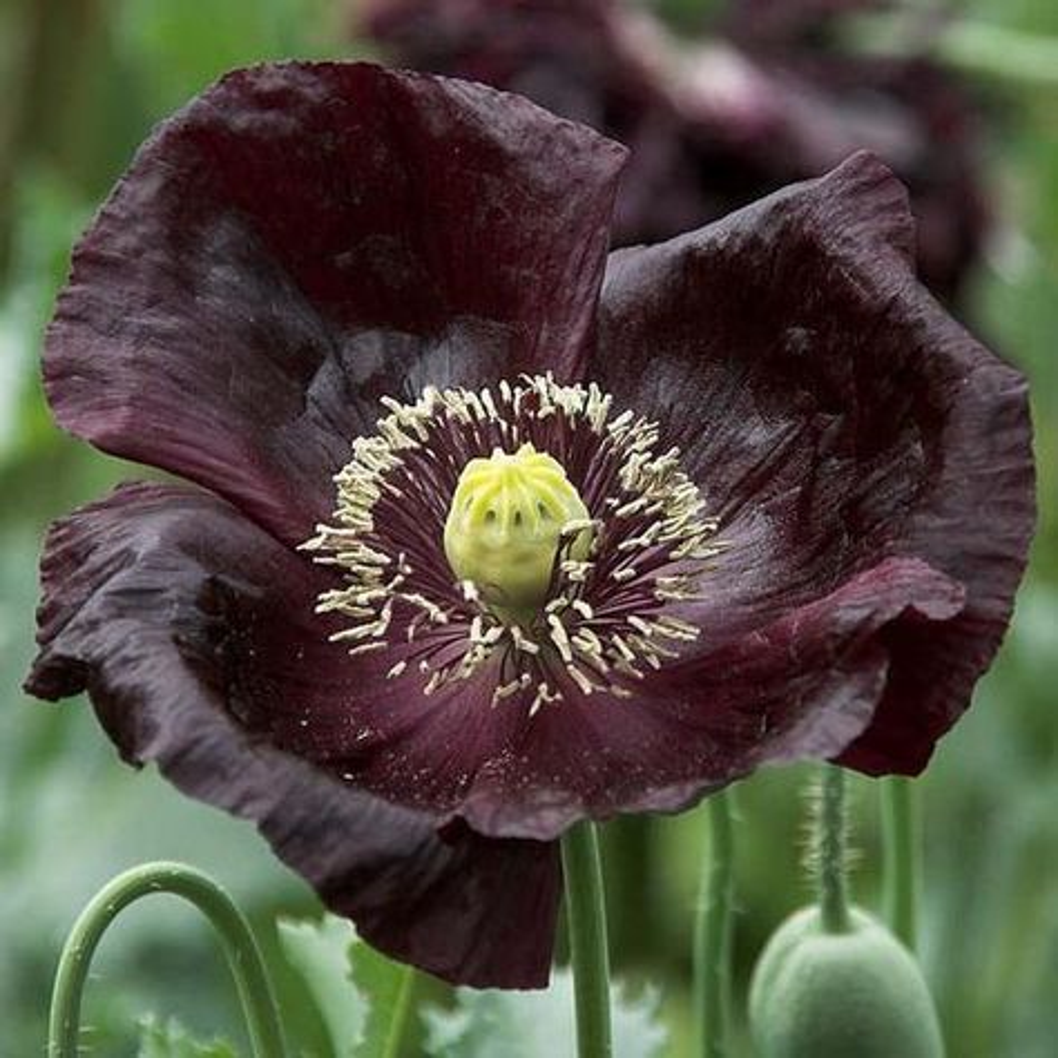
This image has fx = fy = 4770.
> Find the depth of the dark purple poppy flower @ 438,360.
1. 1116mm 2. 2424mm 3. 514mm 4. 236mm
3
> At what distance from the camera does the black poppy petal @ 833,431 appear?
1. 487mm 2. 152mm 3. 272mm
1
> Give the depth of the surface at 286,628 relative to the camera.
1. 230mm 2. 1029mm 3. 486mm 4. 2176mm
3
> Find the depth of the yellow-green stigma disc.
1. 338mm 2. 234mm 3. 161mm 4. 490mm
4
